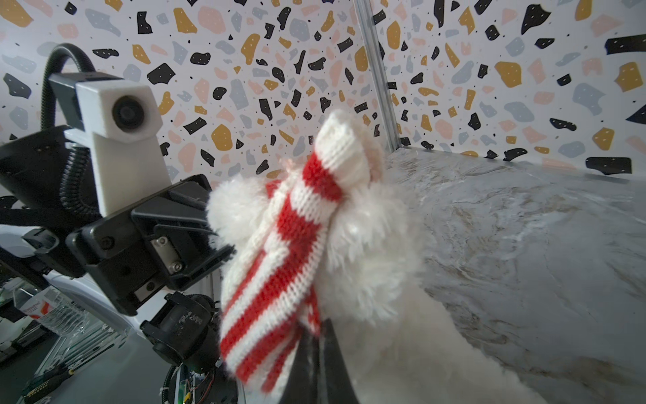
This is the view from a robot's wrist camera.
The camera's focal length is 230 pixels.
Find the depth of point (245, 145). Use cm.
67.0 cm
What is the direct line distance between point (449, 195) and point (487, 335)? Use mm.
305 mm
